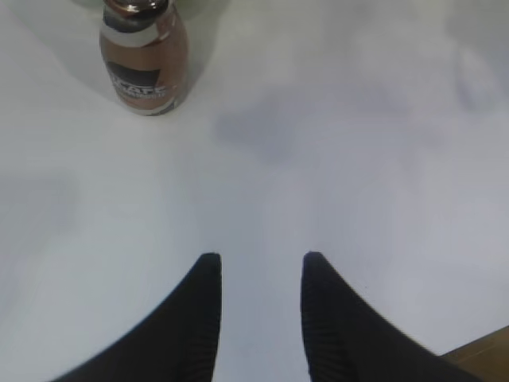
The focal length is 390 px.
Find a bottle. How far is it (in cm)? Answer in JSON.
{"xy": [144, 36], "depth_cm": 22.3}
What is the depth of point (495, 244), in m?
0.377
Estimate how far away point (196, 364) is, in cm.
8.0
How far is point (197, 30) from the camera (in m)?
0.353
